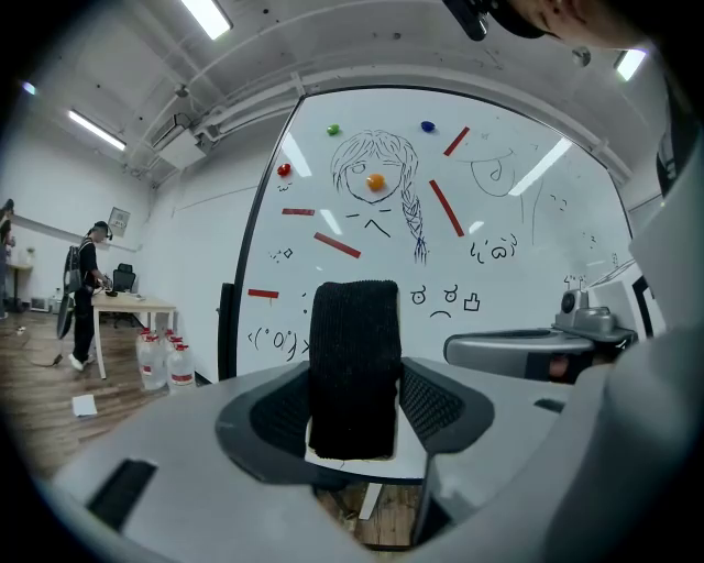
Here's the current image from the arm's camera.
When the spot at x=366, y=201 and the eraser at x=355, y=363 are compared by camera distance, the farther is the spot at x=366, y=201.
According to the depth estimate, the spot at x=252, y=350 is 25 cm from the camera.
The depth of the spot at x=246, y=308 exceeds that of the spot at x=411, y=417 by 19 cm.
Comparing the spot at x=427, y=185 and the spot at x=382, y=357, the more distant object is the spot at x=427, y=185.
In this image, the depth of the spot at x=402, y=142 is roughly 26 cm.
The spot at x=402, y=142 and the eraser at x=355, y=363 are 36 cm apart.
